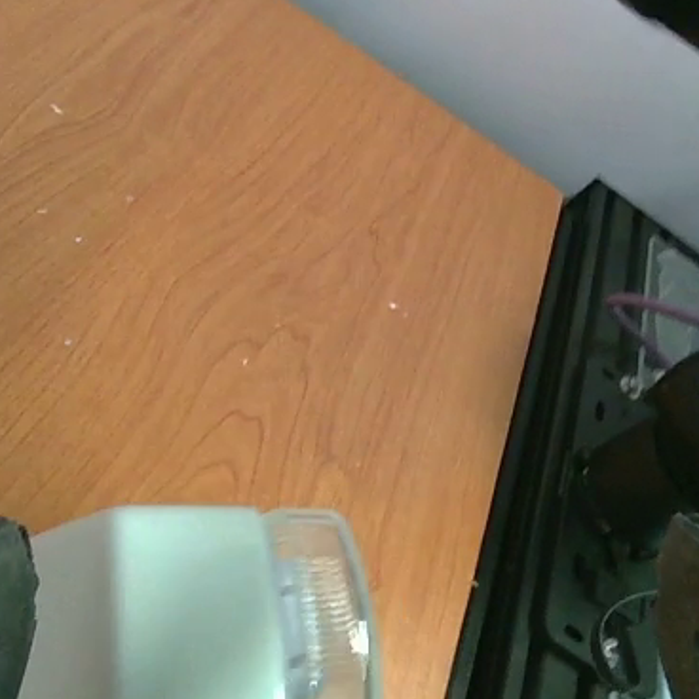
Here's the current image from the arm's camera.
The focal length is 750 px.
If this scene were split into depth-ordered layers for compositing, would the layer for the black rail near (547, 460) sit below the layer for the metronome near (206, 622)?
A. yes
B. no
A. yes
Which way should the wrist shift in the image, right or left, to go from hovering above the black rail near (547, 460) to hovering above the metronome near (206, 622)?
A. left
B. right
A. left
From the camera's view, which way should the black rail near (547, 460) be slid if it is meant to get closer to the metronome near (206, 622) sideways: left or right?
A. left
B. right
A. left
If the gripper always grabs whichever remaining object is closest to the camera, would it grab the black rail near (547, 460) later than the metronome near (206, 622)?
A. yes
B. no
A. yes
